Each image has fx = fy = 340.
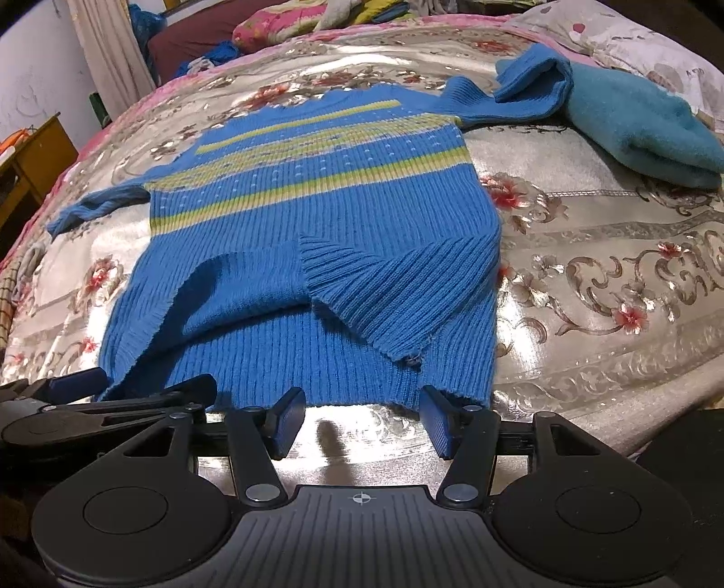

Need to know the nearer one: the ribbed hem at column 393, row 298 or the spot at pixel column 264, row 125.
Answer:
ribbed hem at column 393, row 298
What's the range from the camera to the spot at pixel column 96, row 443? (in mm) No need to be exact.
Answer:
81
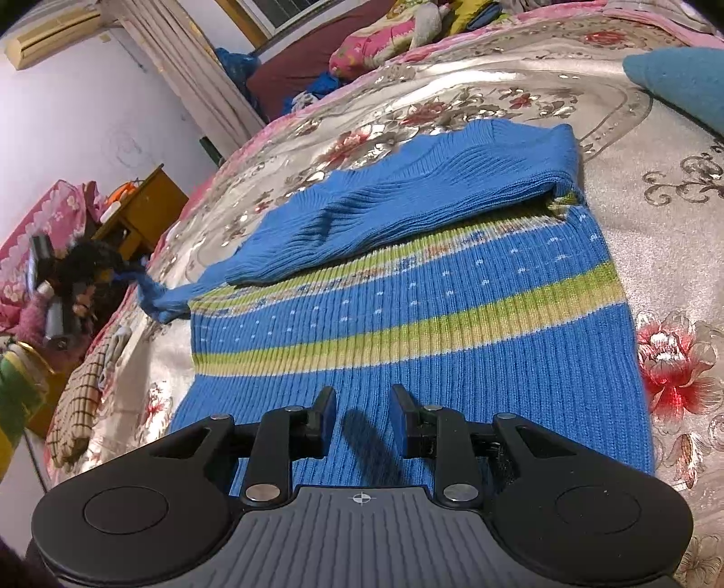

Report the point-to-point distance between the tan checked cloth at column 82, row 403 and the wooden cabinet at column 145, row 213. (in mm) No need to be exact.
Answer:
1180
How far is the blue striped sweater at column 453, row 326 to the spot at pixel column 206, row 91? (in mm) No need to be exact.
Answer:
2502
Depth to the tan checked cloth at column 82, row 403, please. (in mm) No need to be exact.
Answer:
402
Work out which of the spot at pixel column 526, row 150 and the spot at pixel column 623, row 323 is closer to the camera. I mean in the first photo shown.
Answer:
spot at pixel column 623, row 323
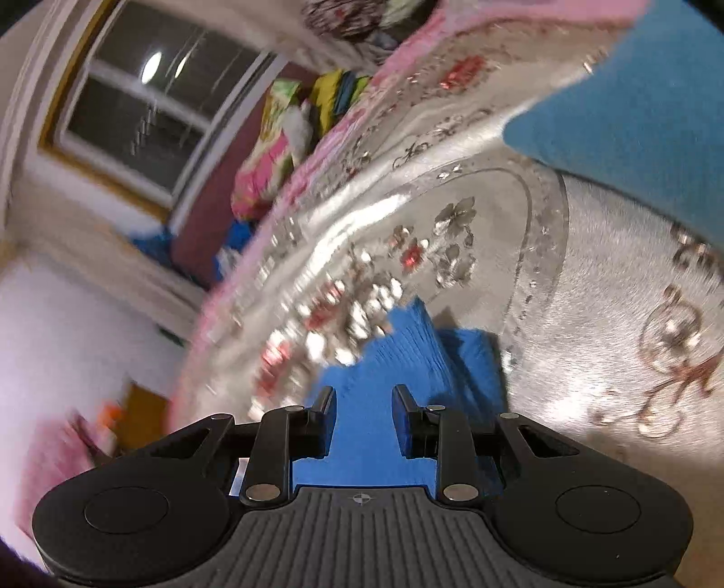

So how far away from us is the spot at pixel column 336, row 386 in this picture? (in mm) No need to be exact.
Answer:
289
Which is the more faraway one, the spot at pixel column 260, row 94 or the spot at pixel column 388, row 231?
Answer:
spot at pixel column 260, row 94
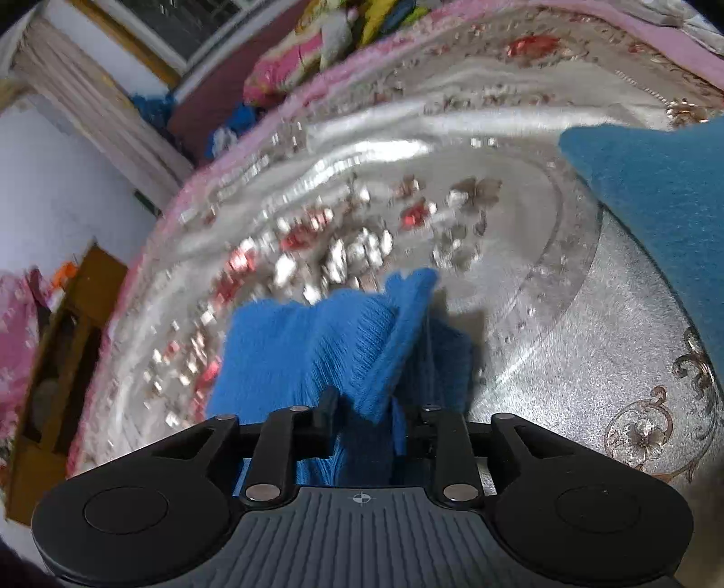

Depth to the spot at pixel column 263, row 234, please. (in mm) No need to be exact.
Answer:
427
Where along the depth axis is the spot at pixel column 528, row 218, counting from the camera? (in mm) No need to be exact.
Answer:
210
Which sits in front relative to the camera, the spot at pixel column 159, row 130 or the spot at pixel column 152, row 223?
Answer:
spot at pixel column 159, row 130
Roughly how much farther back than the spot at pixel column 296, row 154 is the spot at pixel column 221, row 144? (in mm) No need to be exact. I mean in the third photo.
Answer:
419
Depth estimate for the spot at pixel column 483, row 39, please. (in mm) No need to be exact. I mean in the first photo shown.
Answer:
614
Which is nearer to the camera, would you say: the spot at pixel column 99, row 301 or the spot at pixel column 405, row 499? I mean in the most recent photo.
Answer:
spot at pixel column 405, row 499
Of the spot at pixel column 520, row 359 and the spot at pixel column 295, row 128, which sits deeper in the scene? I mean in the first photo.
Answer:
spot at pixel column 295, row 128
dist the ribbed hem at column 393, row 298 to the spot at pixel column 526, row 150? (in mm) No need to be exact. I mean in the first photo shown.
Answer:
233
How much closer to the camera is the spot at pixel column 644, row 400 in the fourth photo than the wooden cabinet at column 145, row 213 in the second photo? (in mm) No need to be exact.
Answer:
1152
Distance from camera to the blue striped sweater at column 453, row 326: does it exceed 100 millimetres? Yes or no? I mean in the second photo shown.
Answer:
Yes
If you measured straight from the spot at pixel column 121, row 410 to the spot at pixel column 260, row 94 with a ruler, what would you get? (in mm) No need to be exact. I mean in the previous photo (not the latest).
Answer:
1828
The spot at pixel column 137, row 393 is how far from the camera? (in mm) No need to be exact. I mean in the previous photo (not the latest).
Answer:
1356
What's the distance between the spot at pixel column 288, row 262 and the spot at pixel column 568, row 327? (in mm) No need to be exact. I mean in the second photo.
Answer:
203
